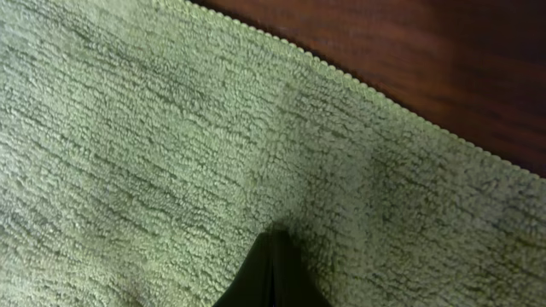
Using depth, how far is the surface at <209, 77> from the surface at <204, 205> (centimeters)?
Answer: Roughly 4.5 centimetres in a straight line.
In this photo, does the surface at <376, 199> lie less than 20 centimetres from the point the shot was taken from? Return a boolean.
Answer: true
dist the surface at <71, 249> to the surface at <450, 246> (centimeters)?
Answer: Approximately 13.6 centimetres.
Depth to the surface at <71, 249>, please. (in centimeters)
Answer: It's about 10.6 centimetres away.
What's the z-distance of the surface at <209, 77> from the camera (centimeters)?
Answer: Its depth is about 9.5 centimetres.
